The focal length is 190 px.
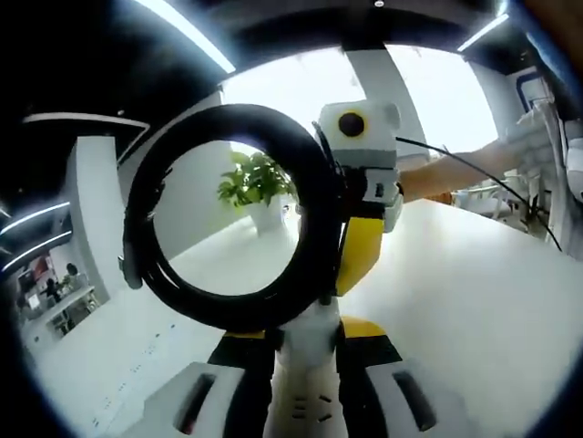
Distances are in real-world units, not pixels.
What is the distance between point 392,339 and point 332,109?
0.22 metres

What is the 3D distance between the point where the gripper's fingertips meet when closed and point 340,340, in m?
0.04

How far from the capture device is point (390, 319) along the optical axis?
6.42 inches

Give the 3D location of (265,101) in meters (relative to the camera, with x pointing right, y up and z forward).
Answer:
(-0.436, 1.566, 1.989)

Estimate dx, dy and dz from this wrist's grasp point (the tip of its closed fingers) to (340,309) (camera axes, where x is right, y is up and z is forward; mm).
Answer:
(48, -44, 81)

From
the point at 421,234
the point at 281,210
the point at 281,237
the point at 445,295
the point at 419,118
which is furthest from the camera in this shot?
the point at 419,118

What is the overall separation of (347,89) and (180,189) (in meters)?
2.50

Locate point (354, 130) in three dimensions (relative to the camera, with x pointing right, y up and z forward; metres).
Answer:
(0.050, 0.091, 0.157)

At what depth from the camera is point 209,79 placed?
185.9 cm

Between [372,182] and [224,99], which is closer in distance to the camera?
[372,182]

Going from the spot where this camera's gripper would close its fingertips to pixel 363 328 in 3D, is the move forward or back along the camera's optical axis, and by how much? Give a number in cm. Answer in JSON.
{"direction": "back", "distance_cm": 3.6}

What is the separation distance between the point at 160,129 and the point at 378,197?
319.9cm

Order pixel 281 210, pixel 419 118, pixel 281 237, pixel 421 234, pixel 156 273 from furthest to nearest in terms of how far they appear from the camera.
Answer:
pixel 419 118, pixel 281 210, pixel 281 237, pixel 421 234, pixel 156 273

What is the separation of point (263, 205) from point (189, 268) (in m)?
0.37

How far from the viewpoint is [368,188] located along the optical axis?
0.15 meters

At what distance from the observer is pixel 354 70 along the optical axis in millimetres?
1718

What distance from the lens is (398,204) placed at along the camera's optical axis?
140 mm

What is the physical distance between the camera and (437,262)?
0.727ft

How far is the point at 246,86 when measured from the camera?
1947 millimetres

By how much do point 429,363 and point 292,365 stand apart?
0.351ft

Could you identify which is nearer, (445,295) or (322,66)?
(445,295)

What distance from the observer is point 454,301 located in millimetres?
144

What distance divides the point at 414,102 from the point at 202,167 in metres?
2.81

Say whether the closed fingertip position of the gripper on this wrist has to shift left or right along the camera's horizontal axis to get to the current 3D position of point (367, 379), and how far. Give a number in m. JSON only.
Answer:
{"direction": "right", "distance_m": 0.026}

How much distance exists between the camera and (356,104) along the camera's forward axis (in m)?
0.14

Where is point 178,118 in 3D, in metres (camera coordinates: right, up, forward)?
(-1.759, 1.576, 2.009)

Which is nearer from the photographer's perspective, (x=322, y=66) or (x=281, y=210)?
(x=281, y=210)
